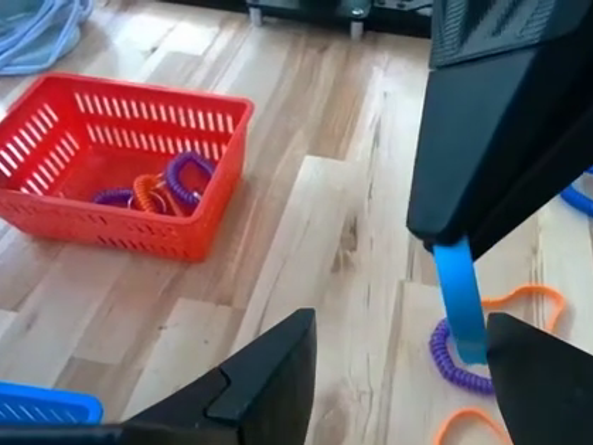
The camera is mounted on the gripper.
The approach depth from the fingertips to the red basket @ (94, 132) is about 26 centimetres.
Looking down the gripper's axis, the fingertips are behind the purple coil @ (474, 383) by 12 centimetres.
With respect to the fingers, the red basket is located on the left.
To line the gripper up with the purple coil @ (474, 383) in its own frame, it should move 5 centimetres to the right and 10 centimetres down.
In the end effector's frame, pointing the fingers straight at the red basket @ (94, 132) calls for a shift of 21 centimetres to the left and 3 centimetres up.
